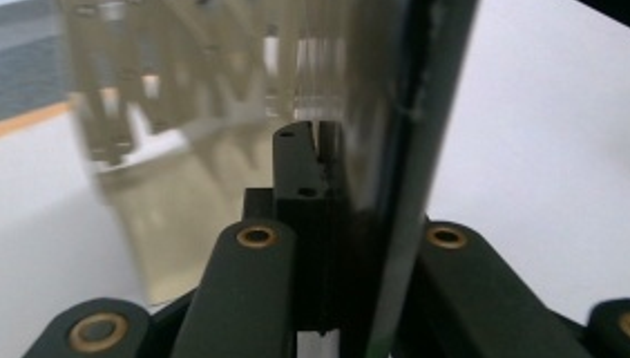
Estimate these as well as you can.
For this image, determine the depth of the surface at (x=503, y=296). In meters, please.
0.067 m
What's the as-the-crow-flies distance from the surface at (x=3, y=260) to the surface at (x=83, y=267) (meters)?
0.061 m
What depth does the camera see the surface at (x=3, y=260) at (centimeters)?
34.8 cm
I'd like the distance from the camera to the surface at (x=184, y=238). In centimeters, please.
36.5 cm
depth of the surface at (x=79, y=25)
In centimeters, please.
30.0 cm
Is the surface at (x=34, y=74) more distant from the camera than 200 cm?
nope
